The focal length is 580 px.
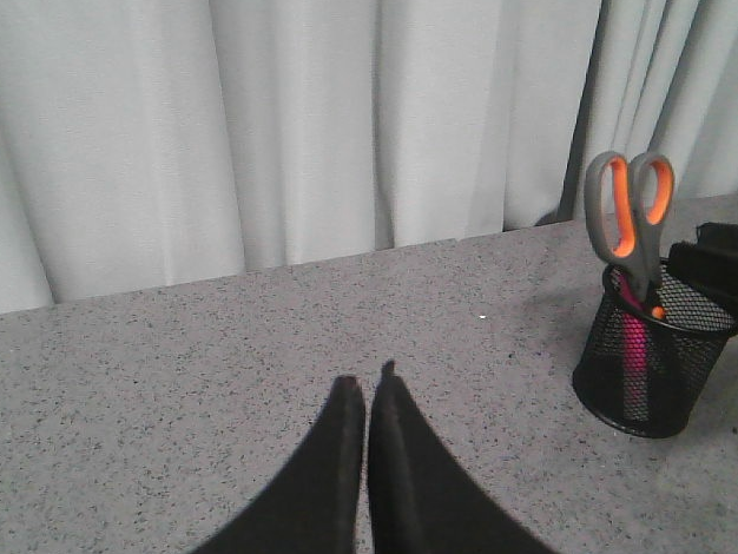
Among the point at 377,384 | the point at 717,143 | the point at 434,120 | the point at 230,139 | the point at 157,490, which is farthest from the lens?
the point at 717,143

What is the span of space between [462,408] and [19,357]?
0.323 m

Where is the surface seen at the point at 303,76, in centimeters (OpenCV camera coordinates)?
(-5.1, -15.8, 45.1)

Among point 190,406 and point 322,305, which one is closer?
point 190,406

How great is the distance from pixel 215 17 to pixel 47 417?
1.005 feet

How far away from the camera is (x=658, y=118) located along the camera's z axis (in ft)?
2.191

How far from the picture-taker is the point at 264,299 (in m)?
0.507

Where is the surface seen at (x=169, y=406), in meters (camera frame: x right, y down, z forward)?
(-0.136, 0.088, 0.403)

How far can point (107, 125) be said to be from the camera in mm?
444

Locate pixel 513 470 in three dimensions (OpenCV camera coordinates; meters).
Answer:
(0.092, 0.124, 0.379)

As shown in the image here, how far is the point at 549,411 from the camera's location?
0.422 m

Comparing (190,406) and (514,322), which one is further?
(514,322)

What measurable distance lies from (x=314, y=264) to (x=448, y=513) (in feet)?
1.618

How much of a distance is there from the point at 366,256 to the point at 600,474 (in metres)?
0.288

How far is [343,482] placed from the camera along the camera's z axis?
0.076 m

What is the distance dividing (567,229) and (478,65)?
0.768ft

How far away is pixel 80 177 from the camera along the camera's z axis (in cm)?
46.5

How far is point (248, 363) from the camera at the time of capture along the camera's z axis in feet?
1.448

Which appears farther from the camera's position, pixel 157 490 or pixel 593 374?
pixel 593 374

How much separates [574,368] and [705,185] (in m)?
0.454

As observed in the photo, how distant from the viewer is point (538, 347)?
1.576 ft

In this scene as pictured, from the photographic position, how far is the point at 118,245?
1.644ft

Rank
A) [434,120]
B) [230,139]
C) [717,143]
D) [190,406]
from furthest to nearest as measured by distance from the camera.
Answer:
[717,143] > [434,120] > [230,139] > [190,406]
